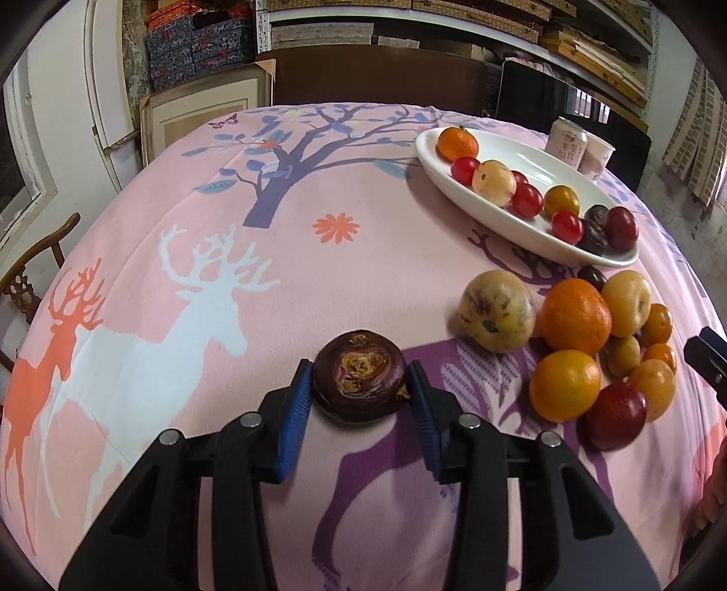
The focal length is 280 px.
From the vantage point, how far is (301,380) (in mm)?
105

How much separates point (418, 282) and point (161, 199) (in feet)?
0.84

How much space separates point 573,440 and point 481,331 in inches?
3.37

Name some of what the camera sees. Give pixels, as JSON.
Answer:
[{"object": "wooden chair", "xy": [24, 299]}, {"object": "white oval plate", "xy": [509, 164]}, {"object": "dark purple water chestnut", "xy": [359, 382]}]

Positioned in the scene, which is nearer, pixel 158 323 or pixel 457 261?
pixel 158 323

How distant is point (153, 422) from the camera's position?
99 millimetres

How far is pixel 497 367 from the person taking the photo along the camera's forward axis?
0.13 m

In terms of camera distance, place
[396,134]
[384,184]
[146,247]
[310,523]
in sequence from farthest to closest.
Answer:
[396,134] → [384,184] → [146,247] → [310,523]

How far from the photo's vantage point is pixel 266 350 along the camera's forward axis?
5.29 inches

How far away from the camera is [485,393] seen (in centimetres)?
12.4

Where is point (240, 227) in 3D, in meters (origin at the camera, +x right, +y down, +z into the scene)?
(-0.091, -0.055, 0.195)

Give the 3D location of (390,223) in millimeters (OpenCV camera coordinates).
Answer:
(23, -56, 200)

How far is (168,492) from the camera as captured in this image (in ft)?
0.14

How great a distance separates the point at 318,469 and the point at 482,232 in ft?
0.64

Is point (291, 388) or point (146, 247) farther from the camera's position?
point (146, 247)

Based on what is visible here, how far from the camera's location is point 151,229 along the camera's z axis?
7.19 inches

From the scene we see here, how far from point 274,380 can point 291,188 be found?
174 millimetres

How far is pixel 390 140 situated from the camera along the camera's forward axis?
31.2 cm
